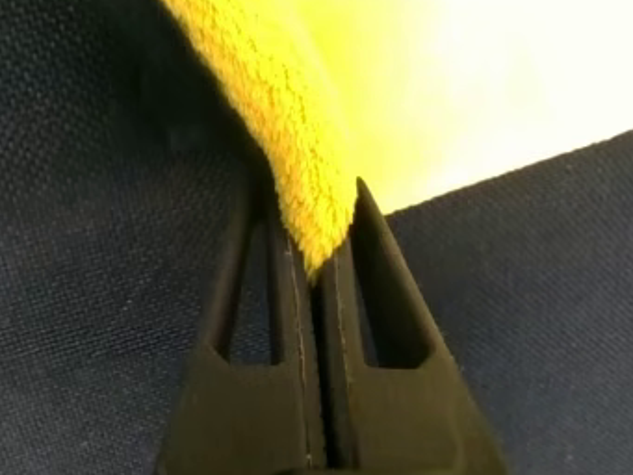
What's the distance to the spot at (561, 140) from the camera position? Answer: About 16.8 centimetres.
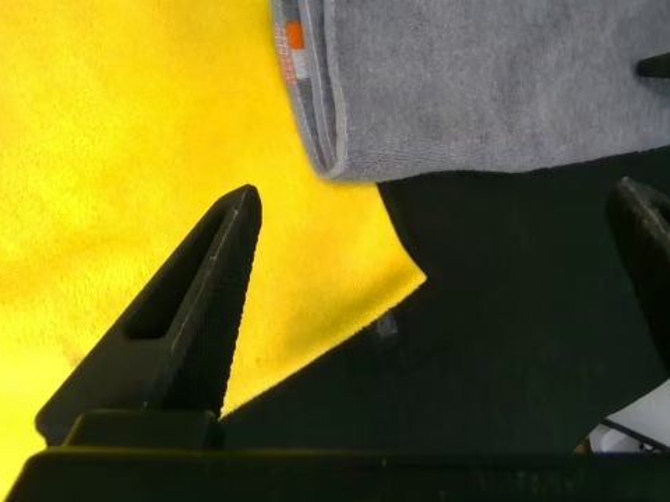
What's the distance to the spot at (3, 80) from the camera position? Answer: About 20.5 centimetres.
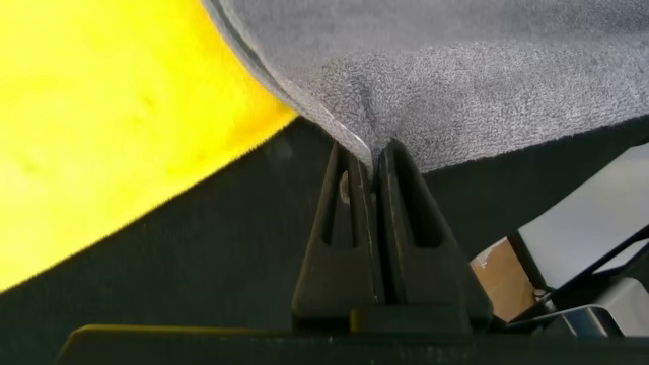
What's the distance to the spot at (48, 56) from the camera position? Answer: About 21.4 centimetres.
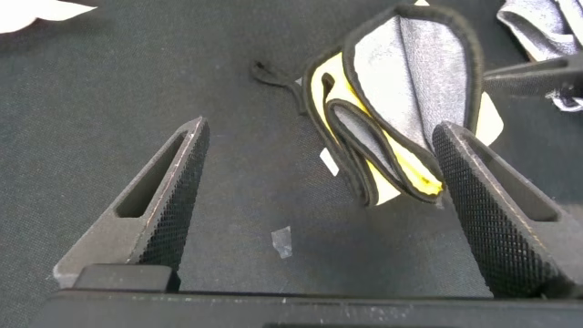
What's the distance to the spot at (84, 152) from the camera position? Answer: About 24.4 centimetres.
